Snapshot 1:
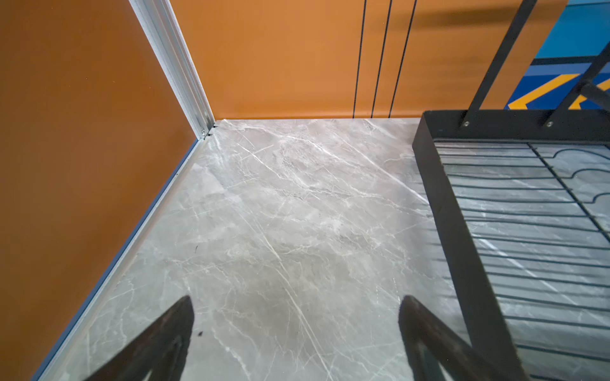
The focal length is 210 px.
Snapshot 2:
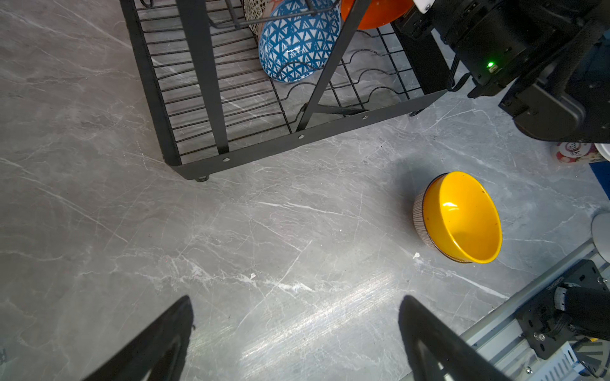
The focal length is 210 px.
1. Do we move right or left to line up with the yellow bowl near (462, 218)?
right
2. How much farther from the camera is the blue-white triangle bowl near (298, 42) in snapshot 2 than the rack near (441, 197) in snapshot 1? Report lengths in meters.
0.111
